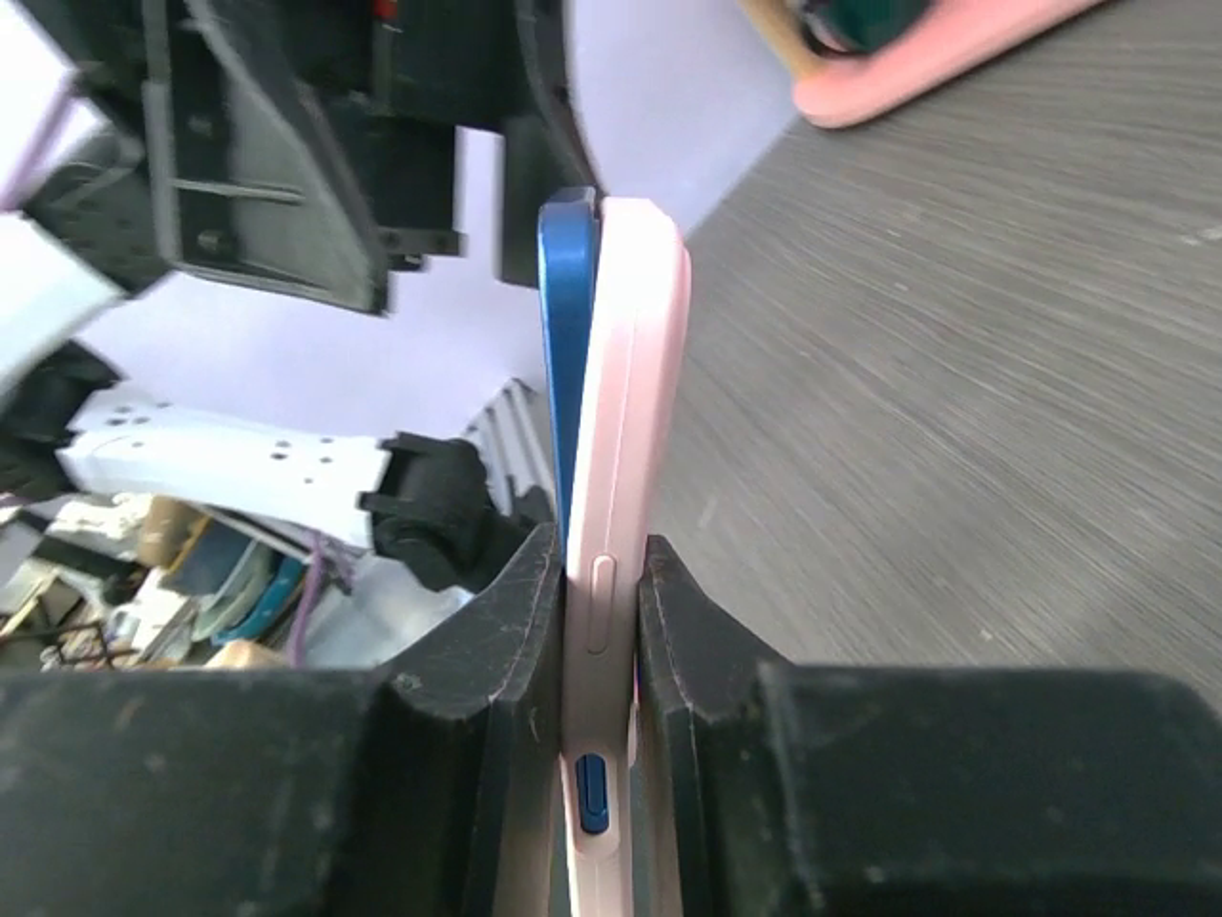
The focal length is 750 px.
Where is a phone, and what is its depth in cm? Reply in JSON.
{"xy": [638, 329], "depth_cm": 10.0}
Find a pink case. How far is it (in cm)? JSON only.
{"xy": [961, 33], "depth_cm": 51.4}
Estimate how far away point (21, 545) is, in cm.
69.3
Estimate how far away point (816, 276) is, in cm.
53.7
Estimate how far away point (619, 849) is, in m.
0.136
